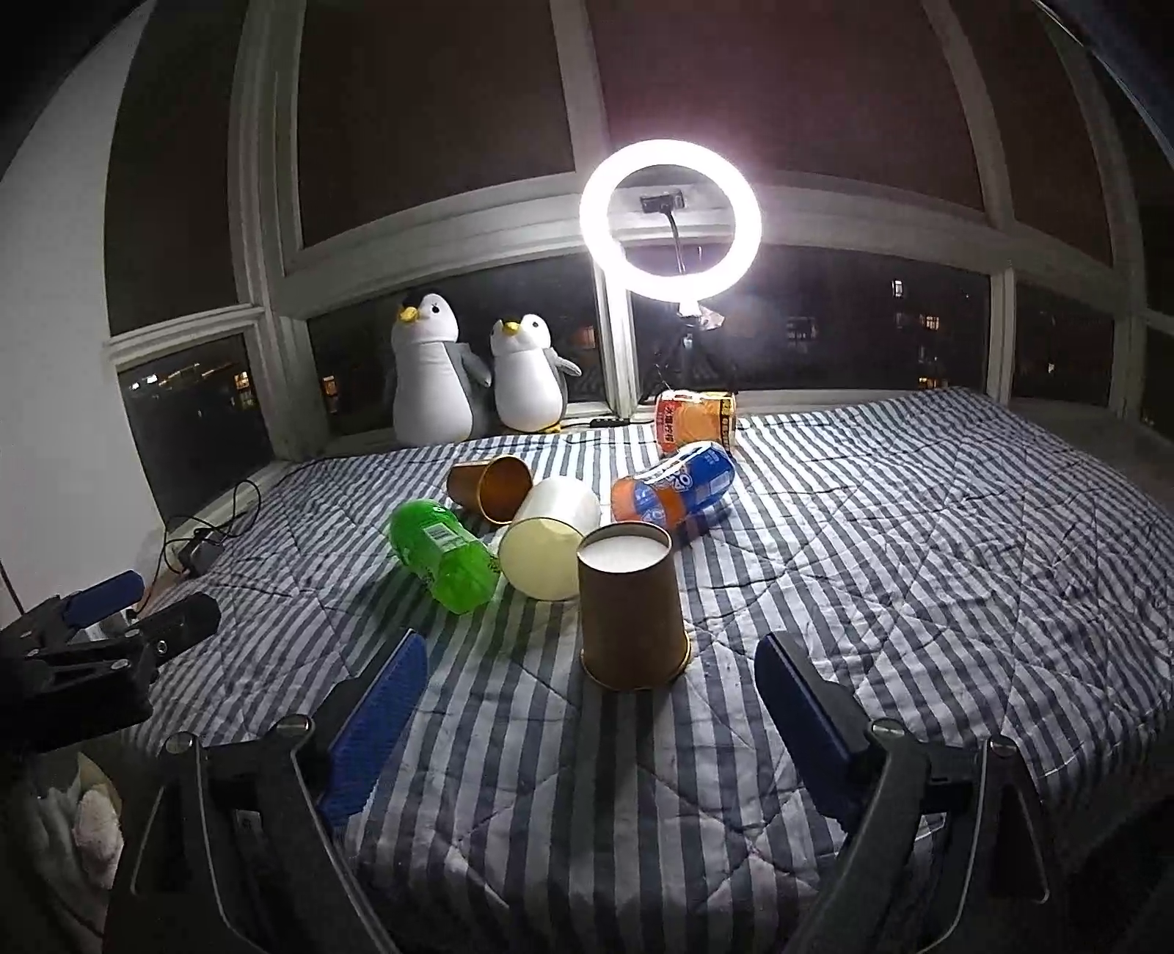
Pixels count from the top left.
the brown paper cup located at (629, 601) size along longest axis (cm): 10.4
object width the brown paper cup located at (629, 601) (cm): 5.8
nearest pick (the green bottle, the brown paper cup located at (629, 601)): brown paper cup
